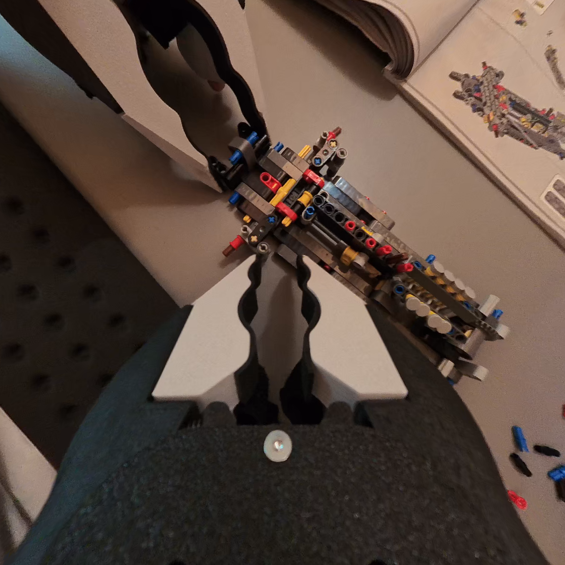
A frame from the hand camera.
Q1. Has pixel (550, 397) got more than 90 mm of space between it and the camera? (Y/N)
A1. Y

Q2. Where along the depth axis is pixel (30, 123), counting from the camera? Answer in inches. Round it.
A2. 6 in

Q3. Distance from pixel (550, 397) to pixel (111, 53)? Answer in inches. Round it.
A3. 14 in

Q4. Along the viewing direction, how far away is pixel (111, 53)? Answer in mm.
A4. 103 mm

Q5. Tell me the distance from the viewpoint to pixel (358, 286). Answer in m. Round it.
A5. 0.16 m

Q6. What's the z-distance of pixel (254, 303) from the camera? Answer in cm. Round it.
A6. 11 cm

